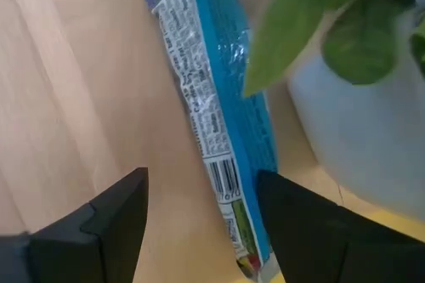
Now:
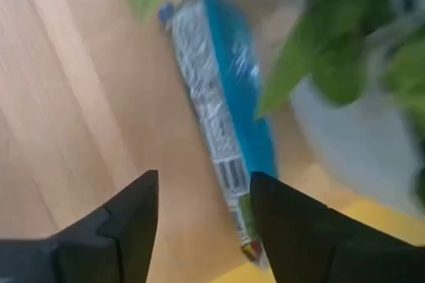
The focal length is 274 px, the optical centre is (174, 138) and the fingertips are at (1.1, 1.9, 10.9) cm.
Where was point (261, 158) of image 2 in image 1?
[257, 157]
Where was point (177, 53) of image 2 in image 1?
[165, 41]
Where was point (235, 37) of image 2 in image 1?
[230, 26]
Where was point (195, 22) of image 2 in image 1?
[183, 2]
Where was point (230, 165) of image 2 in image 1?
[223, 165]
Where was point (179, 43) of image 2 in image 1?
[167, 29]
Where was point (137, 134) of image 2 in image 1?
[124, 136]
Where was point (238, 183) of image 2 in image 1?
[232, 186]
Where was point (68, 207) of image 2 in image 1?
[44, 217]
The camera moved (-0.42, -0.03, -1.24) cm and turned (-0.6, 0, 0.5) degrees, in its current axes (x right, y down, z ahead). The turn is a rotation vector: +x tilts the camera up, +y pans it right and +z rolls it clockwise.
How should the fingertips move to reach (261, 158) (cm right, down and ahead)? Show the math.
Match in image 1: (257, 157)
Lens distortion: small
With the camera's turn undone = (257, 157) rotated by (0.6, 0, -0.5) degrees = (257, 153)
Parallax in y = 153 − 158 = -5 px, too small to triangulate
Estimated depth ≈ 12.3 cm
Right of the camera = (x − centre x) × depth / focal length = (261 − 174) × 12.3 / 274 = 3.9 cm
Down from the camera = (y − centre y) × depth / focal length = (158 − 138) × 12.3 / 274 = 0.9 cm
Offset = (right, down, depth) − fingertips = (3.9, 0.9, 12.3) − (1.1, 1.9, 10.9) = (2.8, -1.0, 1.4) cm
Is that point where the fingertips would close? no
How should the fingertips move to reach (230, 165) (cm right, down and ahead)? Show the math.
Match in image 1: (223, 165)
Lens distortion: small
With the camera's turn undone = (223, 165) rotated by (0.6, 0, -0.5) degrees = (223, 162)
Parallax in x = 223 − 230 = -7 px, too small to triangulate
Estimated depth ≈ 12.4 cm
Right of the camera = (x − centre x) × depth / focal length = (230 − 174) × 12.4 / 274 = 2.5 cm
Down from the camera = (y − centre y) × depth / focal length = (165 − 138) × 12.4 / 274 = 1.2 cm
Offset = (right, down, depth) − fingertips = (2.5, 1.2, 12.4) − (1.1, 1.9, 10.9) = (1.4, -0.7, 1.5) cm
Is that point where the fingertips would close? no
